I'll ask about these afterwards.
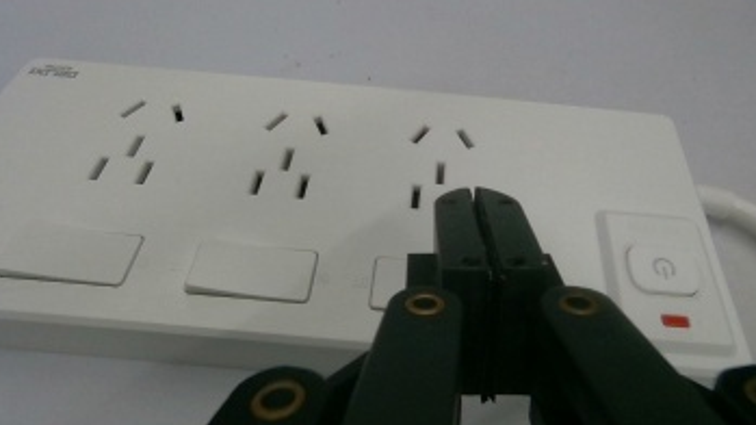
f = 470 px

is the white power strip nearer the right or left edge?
left
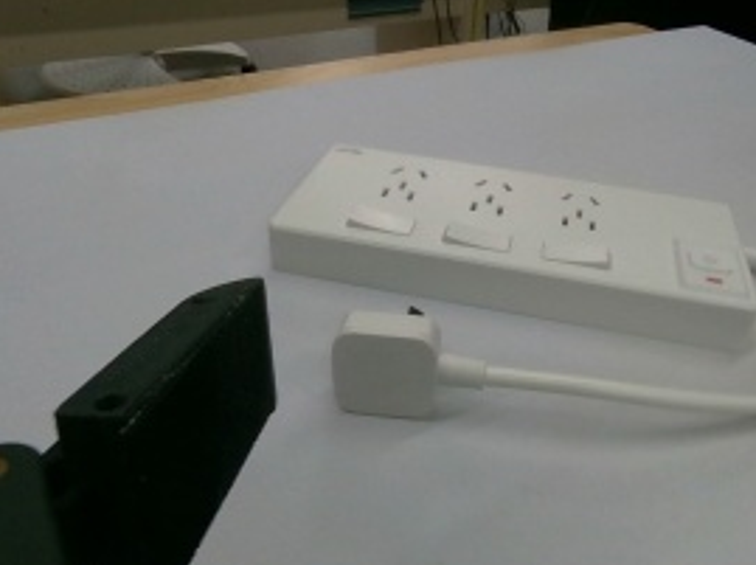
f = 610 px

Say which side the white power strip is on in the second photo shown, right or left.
right
